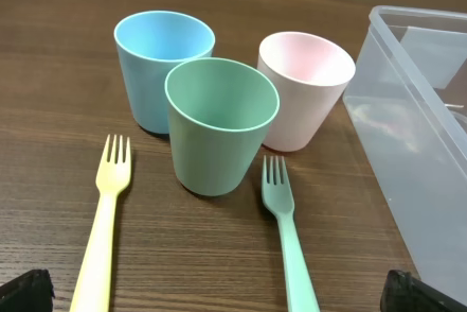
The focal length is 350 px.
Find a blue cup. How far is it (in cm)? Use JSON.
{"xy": [163, 63], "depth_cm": 24.2}
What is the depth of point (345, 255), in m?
0.25
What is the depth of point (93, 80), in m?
0.35
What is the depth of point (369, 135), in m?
0.32
